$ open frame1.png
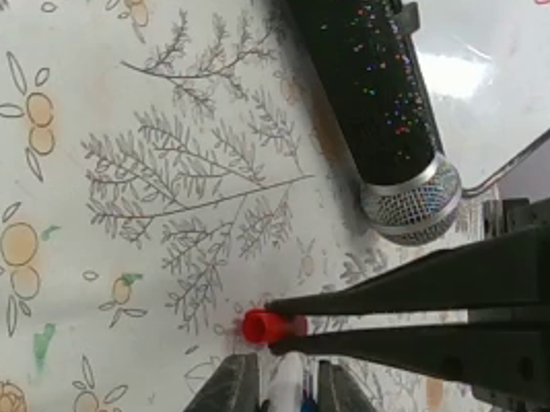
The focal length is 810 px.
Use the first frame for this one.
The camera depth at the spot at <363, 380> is 16.2 inches.
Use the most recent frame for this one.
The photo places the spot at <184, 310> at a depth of 10.6 inches.
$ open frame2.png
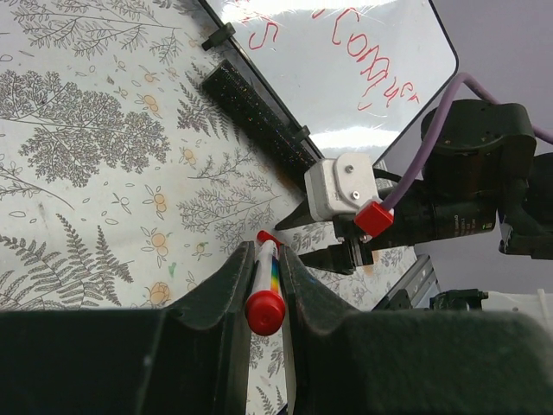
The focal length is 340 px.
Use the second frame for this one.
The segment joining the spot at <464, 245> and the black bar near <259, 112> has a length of 23.2 inches.
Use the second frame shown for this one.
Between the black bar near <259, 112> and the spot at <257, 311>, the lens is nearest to the spot at <257, 311>.
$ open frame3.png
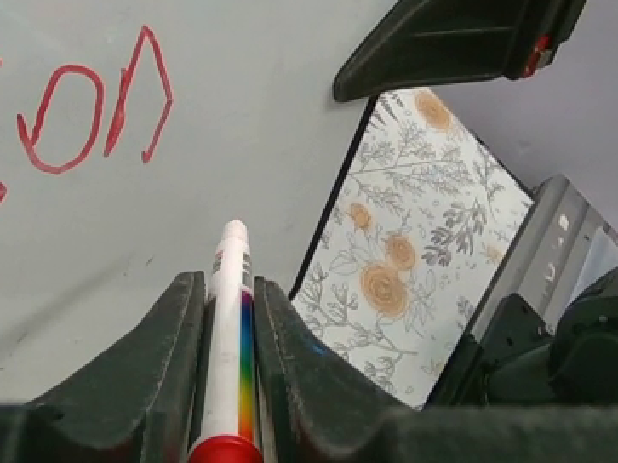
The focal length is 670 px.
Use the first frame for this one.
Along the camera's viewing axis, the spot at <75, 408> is 8.6 inches out.
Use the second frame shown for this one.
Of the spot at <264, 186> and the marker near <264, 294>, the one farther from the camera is the spot at <264, 186>.
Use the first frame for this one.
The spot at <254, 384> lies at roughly 5.0 inches from the camera.
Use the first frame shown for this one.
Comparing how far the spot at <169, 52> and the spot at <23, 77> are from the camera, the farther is the spot at <169, 52>.
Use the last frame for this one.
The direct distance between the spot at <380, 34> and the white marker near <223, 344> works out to 7.3 inches.
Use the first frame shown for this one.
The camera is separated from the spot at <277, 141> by 13.3 inches.
